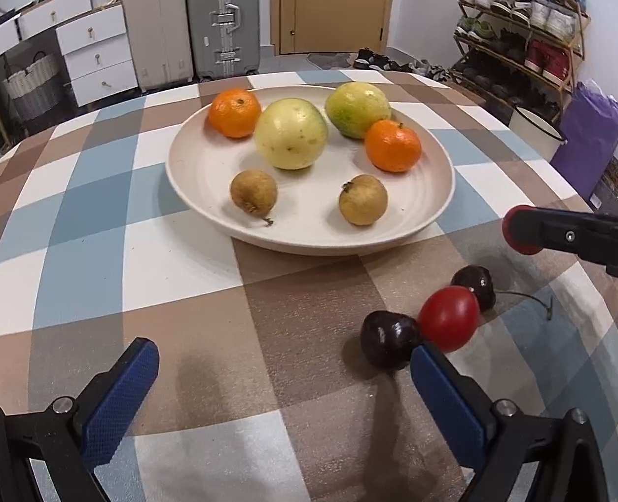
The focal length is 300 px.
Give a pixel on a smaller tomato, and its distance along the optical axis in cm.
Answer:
(450, 318), 14.8 cm

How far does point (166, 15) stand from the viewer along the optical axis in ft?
3.935

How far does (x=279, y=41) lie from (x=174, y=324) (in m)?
2.752

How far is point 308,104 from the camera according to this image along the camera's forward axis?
0.232 m

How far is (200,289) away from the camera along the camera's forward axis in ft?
0.615

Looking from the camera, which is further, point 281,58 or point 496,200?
point 281,58

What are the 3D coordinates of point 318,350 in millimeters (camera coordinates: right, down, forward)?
(6, 58, 169)

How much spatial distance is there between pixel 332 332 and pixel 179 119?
0.318 metres

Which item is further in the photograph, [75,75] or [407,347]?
[75,75]

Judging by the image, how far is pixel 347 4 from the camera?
204.2cm

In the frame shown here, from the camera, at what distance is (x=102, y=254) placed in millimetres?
196

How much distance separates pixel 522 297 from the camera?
7.84 inches

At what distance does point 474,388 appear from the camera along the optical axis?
0.079 meters

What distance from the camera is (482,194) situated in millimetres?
282

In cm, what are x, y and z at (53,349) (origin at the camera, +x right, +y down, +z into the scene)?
(-17.1, 6.7, 14.2)

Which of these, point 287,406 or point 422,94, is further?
point 422,94

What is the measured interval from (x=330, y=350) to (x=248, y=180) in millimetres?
124

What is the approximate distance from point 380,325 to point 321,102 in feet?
0.942
